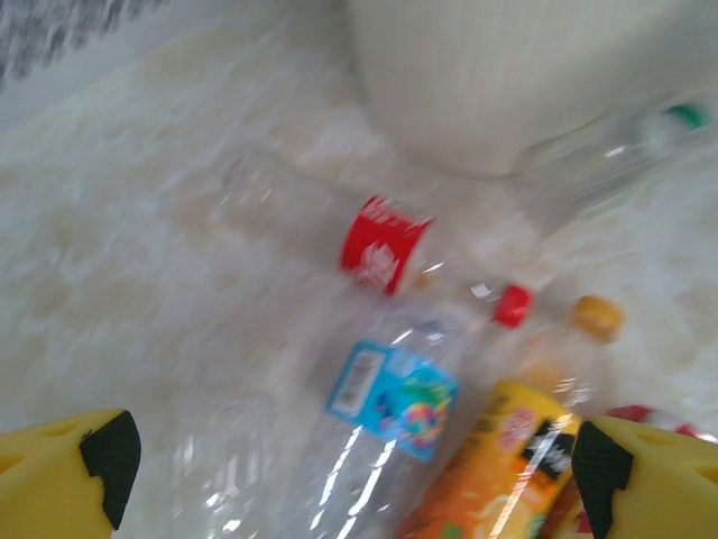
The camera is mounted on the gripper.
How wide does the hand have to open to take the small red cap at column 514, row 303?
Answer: Roughly 0.021 m.
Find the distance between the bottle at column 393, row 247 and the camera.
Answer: Roughly 0.286 m.
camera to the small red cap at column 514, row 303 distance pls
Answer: Roughly 0.283 m.
